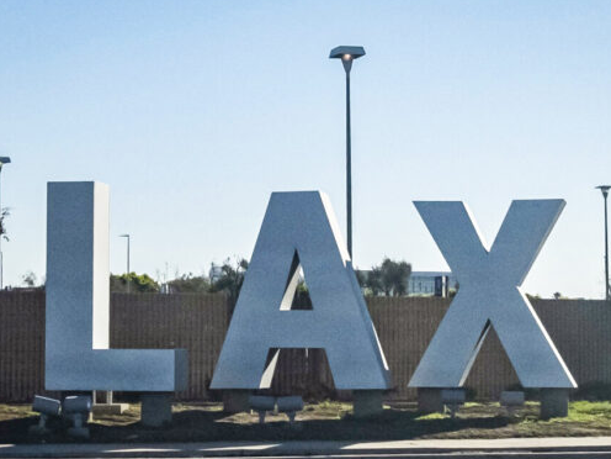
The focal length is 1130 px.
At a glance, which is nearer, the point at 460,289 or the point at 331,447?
the point at 331,447

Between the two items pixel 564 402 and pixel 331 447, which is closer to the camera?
pixel 331 447

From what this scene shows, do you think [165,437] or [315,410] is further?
[315,410]

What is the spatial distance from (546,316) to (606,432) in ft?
29.7

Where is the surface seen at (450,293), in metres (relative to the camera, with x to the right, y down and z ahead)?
(4.93, 2.16, 38.53)

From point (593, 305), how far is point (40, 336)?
45.8 ft

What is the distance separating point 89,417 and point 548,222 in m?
9.64

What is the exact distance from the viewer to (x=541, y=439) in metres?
19.0

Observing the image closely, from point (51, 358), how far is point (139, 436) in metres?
3.00

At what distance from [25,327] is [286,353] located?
617 cm

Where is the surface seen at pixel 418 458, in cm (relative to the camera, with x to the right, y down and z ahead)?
(168, 340, 1684)

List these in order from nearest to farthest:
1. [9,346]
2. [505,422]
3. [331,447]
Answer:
[331,447]
[505,422]
[9,346]

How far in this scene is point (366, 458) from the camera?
1685 centimetres

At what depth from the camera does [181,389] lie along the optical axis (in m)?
21.5

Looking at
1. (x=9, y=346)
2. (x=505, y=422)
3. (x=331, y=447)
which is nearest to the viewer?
(x=331, y=447)

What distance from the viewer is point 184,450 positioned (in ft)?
56.2

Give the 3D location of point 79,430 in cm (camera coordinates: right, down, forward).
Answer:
(-382, 338, 1916)

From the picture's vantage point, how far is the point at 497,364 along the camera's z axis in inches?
1116

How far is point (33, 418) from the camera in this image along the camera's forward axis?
21.3 metres

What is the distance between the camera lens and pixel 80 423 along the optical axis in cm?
1936

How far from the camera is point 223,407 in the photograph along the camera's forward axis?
23006 millimetres

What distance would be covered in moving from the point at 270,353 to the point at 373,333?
2.09m

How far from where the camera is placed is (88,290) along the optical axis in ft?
69.3
